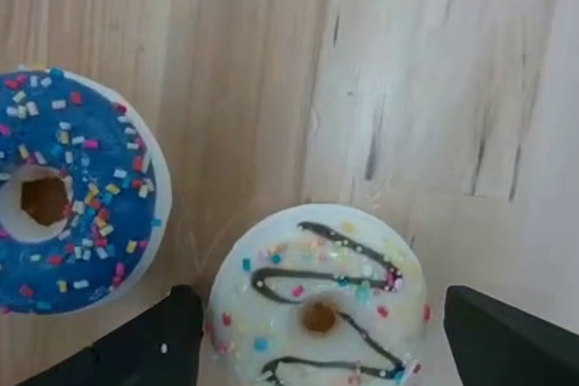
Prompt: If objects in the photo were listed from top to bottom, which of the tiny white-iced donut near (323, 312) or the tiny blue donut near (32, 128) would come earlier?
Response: the tiny blue donut

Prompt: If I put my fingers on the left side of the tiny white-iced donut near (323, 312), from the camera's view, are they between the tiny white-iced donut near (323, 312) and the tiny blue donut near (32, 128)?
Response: yes

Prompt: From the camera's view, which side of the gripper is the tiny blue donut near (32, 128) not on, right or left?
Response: right

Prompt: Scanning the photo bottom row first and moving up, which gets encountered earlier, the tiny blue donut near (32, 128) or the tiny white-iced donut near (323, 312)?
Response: the tiny white-iced donut

